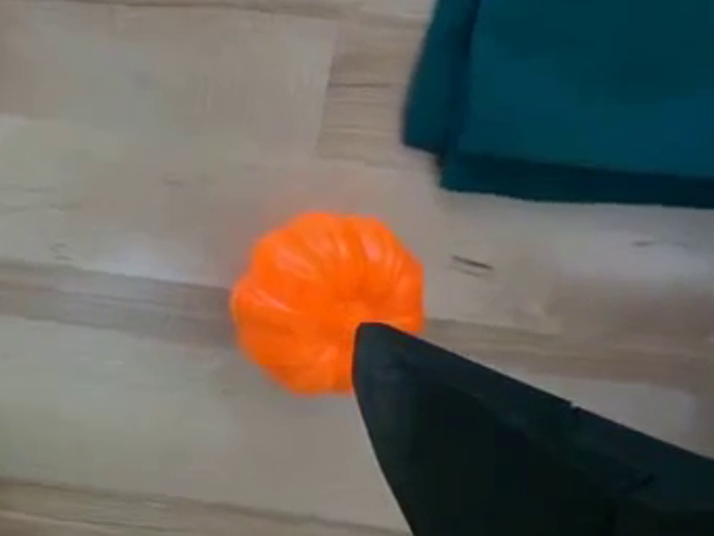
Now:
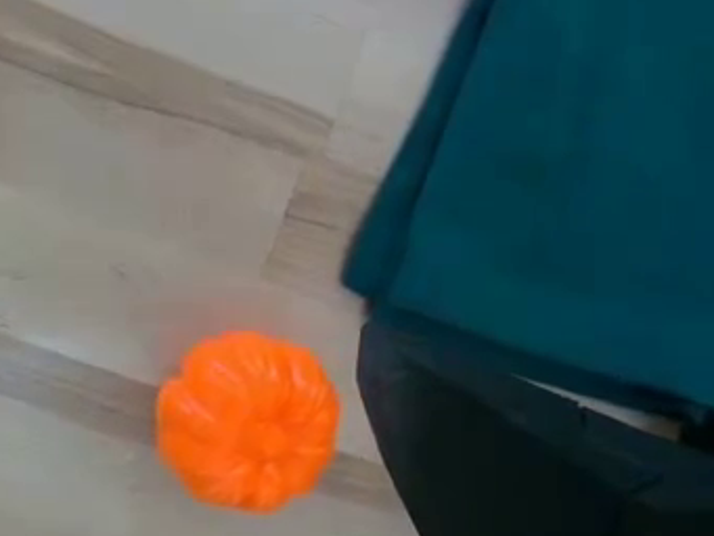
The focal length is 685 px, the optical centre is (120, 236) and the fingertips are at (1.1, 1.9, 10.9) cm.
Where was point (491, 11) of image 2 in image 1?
out of view
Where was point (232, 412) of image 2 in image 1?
[308, 298]
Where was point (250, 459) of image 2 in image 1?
[335, 341]
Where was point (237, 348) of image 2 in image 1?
[302, 233]
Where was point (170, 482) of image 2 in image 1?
[259, 379]
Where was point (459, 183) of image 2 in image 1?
[516, 5]
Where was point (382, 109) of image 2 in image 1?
out of view
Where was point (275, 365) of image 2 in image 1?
[344, 242]
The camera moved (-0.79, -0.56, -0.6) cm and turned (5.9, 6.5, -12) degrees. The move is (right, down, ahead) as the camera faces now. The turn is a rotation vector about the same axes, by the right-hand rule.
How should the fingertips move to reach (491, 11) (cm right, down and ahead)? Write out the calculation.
Same point in image 1: out of view, so can't triangulate
Depth by eye ≈ 20.9 cm
Right of the camera ≈ 11.4 cm
Down from the camera ≈ -7.0 cm
Offset = (right, down, depth) − fingertips = (11.4, -7.0, 20.9) − (1.1, 1.9, 10.9) = (10.3, -8.9, 10.0) cm
Between the fingers? no
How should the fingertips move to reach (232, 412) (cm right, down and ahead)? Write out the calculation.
Same point in image 1: (308, 298)
Lens distortion: small
With the camera's turn undone = (308, 298) rotated by (-5.9, -6.5, 12) degrees = (206, 397)
Shift in x = 206 − 232 = -26 px
Pixels from centre = 206 − 120 = 86 px
Depth = (focal length × move right − pixels from centre × move ahead) / shift = (685 × (-0.79) − 86 × (-0.6)) / (-26) = (-541.15 − (-51.6)) / (-26) = -489.55 / (-26) = 18.8 cm
Right of the camera = (x − centre x) × depth / focal length = (232 − 120) × 18.8 / 685 = 3.1 cm
Down from the camera = (y − centre y) × depth / focal length = (412 − 236) × 18.8 / 685 = 4.8 cm
Offset = (right, down, depth) − fingertips = (3.1, 4.8, 18.8) − (1.1, 1.9, 10.9) = (2.0, 2.9, 7.9) cm
Between the fingers? no
